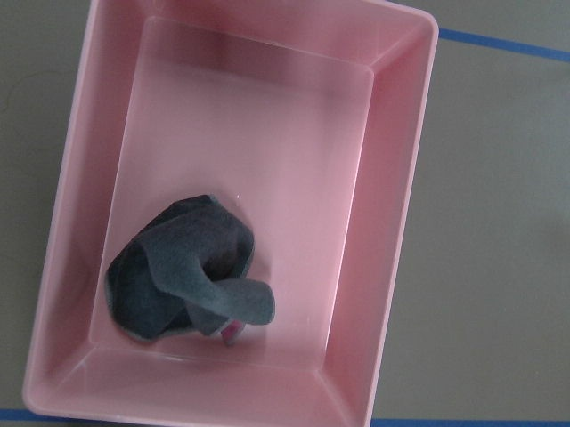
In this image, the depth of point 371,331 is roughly 32 cm.
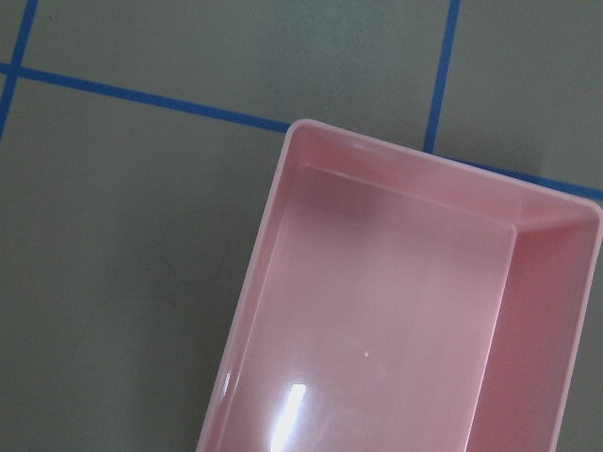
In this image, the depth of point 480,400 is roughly 41 cm.
